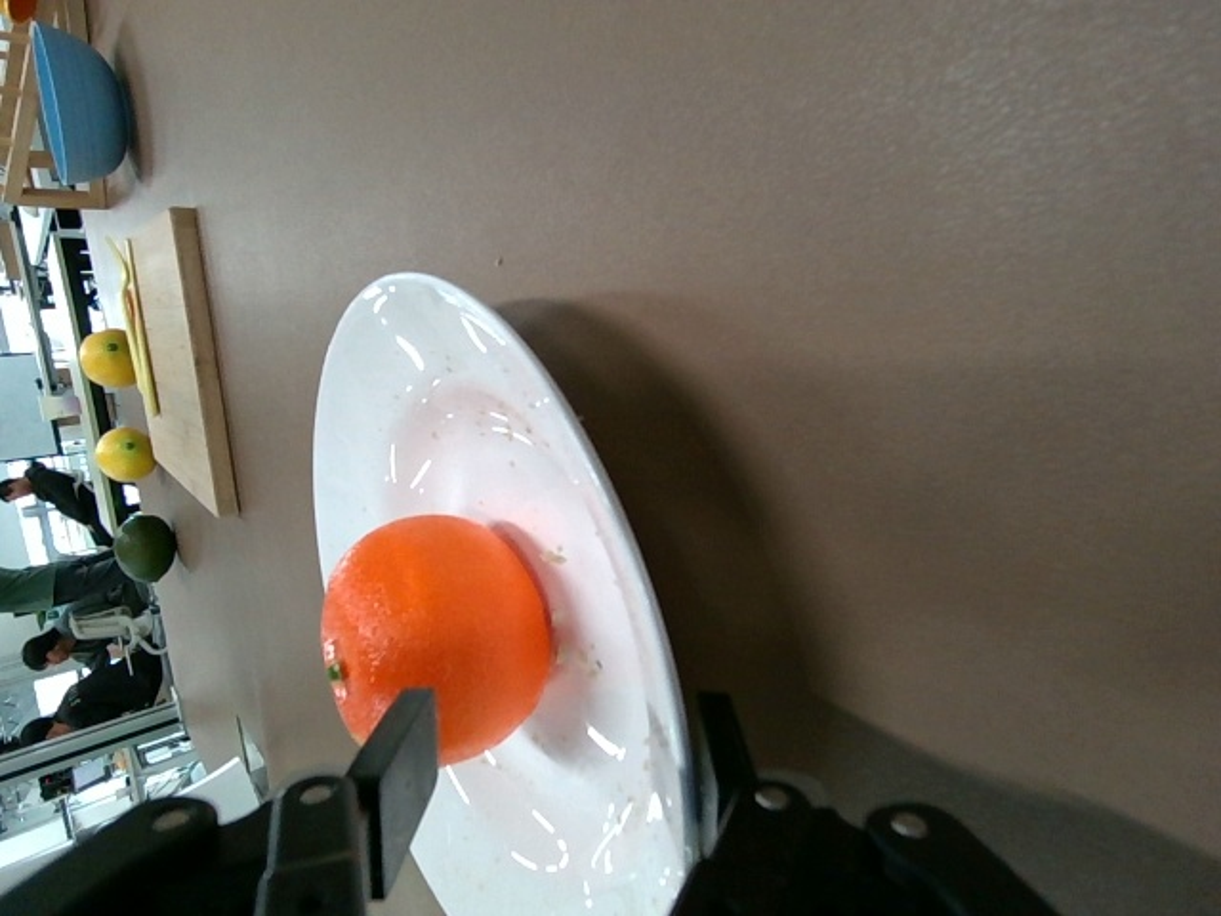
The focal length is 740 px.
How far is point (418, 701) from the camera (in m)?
0.149
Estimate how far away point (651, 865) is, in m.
0.182
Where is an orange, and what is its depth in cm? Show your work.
Location: (434, 605)
Endpoints: (403, 520), (469, 757)
Apparent size = sqrt((469 - 403)^2 + (757 - 520)^2) = 246 px
True size ≈ 6.8 cm
Depth = focal length * true size / apparent size = 740 * 6.8 / 246 = 20.5 cm
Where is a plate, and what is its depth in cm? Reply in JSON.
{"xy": [443, 418], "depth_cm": 23.5}
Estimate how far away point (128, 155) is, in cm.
72.6
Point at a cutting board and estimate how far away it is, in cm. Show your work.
Location: (187, 430)
Endpoints: (158, 216), (198, 498)
Apparent size = sqrt((198 - 158)^2 + (498 - 216)^2) = 285 px
True size ≈ 23.6 cm
Depth = focal length * true size / apparent size = 740 * 23.6 / 285 = 61.3 cm
